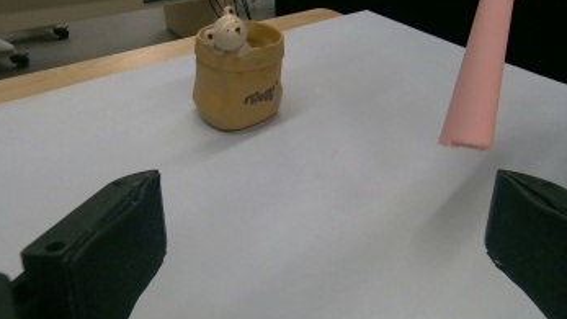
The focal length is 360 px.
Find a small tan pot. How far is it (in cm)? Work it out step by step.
Pixel: (239, 89)
Endpoints: (197, 74), (280, 77)
Size in pixels = √((280 − 197)² + (77 − 74)²) = 83 px
Physical size ≈ 7.4 cm
Depth = focal length × physical size / size in pixels = 360 × 7.4 / 83 = 32.1 cm
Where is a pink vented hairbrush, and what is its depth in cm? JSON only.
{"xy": [473, 112], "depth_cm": 20.4}
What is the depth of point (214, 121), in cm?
32.1
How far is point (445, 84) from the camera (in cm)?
44.5
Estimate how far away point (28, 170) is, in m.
0.270
